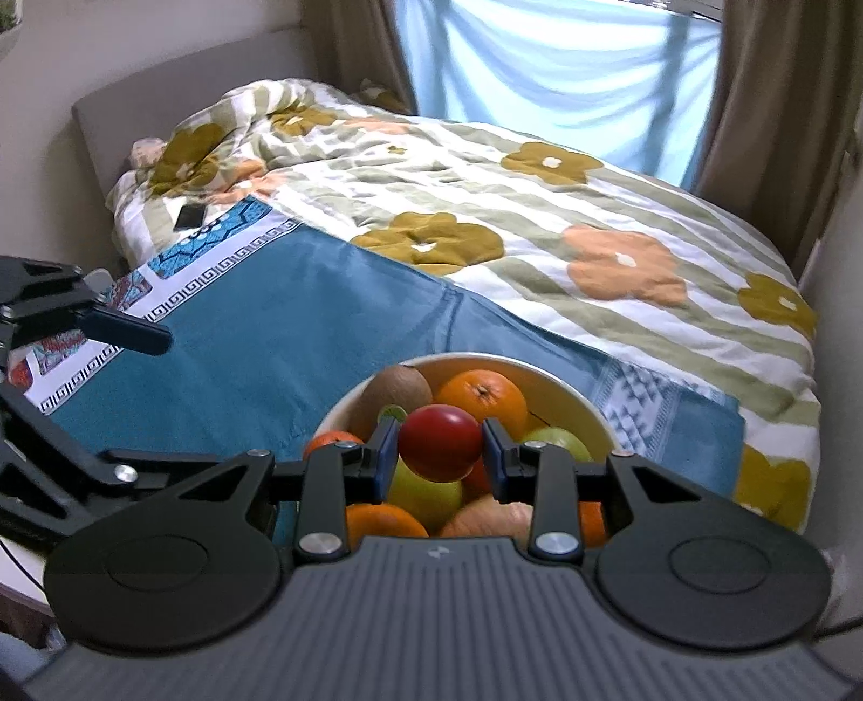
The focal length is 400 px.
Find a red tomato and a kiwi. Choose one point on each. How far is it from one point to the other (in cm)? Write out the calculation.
Red tomato: at (438, 437), depth ≈ 13.2 cm
Kiwi: at (399, 385), depth ≈ 24.8 cm
Gap in the image plane ≈ 2.3 cm
Depth gap = 24.8 - 13.2 = 11.6 cm
Total distance = √(gap in the image plane² + depth gap²) = √(2.3² + 11.6²) = 11.8 cm
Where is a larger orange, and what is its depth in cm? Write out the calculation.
Position in the image: (484, 392)
Edges: (450, 379), (528, 417)
Size in the image = √((528 - 450)² + (417 - 379)²) = 87 px
True size ≈ 5.5 cm
Depth = focal length × true size / size in the image = 400 × 5.5 / 87 = 25.3 cm
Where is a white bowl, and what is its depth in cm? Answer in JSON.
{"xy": [553, 403], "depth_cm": 26.9}
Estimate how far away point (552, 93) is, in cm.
128.7
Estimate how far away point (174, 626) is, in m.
0.03
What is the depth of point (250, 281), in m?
0.40
